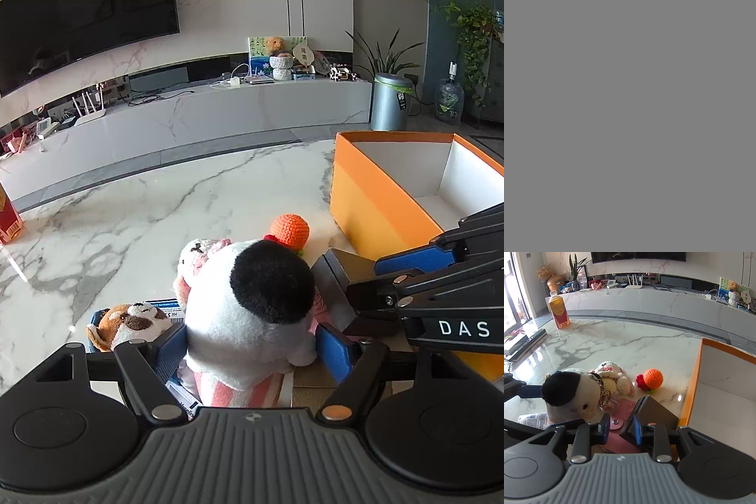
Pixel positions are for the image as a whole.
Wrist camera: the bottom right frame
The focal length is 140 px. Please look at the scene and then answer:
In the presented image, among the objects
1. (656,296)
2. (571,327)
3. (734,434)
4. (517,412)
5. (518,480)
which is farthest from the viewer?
(656,296)

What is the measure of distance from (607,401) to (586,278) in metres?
2.29

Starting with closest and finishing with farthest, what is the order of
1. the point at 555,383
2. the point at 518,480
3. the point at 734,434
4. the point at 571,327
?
the point at 518,480, the point at 555,383, the point at 734,434, the point at 571,327

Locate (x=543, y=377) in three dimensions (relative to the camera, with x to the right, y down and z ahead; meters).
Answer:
(-0.251, -0.004, 0.367)

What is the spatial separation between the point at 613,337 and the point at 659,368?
208 millimetres

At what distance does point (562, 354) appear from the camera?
0.43 m

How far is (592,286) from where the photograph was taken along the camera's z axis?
5.562 ft

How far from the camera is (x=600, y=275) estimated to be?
5.675 ft

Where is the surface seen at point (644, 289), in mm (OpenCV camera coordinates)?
(173, -1020, 1454)

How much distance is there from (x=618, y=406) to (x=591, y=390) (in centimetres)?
9.8

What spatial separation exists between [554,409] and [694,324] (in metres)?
1.64

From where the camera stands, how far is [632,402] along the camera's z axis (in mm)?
267

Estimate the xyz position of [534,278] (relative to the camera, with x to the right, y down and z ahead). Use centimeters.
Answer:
(-169.8, -184.6, 174.3)

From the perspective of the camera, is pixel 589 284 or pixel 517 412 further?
pixel 589 284

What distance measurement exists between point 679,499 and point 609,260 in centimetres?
213.5

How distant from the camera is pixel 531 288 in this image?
71.25 inches

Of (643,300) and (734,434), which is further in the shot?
(643,300)

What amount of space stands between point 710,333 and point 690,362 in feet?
4.01

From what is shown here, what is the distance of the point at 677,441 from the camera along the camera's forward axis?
8.2 centimetres

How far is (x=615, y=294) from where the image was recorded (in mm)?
1618

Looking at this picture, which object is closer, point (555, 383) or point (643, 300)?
point (555, 383)

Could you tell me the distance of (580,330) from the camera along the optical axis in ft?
1.80

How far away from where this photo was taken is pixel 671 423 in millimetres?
219
